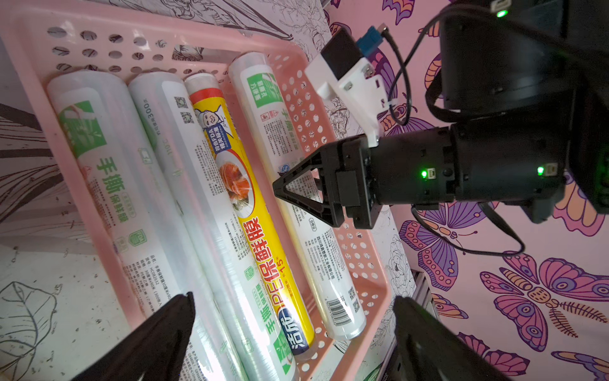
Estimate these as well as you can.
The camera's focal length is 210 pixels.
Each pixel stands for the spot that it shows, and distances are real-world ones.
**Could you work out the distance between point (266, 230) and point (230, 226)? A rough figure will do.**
Around 4 centimeters.

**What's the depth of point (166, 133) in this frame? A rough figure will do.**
Around 18 centimeters.

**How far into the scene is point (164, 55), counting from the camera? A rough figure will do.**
Around 18 centimeters.

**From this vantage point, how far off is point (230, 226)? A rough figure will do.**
Around 20 centimeters.

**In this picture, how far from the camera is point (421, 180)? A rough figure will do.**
Around 15 centimeters.

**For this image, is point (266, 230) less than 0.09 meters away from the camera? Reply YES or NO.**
NO.

